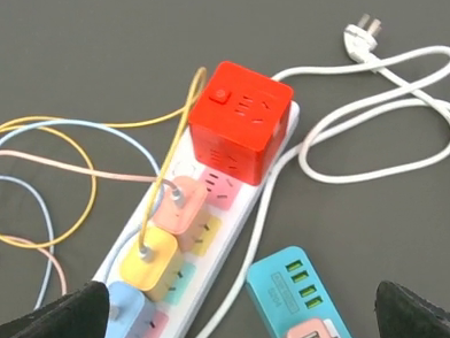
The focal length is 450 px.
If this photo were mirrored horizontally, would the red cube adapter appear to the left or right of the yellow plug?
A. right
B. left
B
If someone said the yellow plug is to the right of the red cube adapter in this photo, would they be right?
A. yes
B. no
B
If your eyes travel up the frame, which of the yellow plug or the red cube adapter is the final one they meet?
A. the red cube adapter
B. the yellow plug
A
